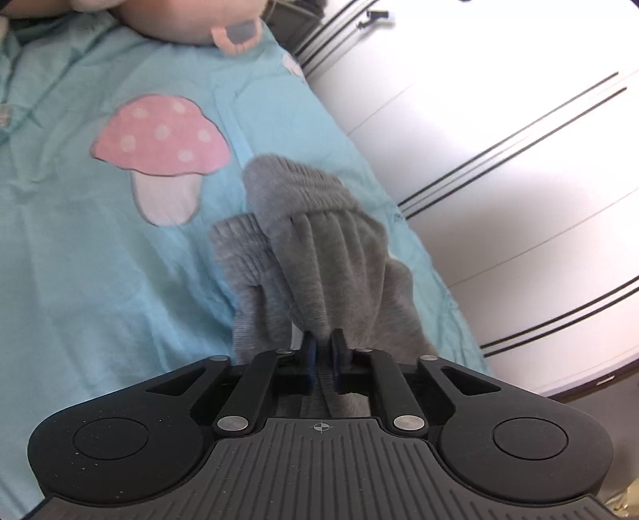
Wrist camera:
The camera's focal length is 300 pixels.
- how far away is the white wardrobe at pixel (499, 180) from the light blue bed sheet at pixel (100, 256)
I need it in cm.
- 121.6 cm
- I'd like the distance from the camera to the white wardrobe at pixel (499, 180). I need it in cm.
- 97.8 cm
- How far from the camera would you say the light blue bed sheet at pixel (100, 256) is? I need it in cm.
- 15.9 cm
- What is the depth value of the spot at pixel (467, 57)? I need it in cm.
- 81.9 cm
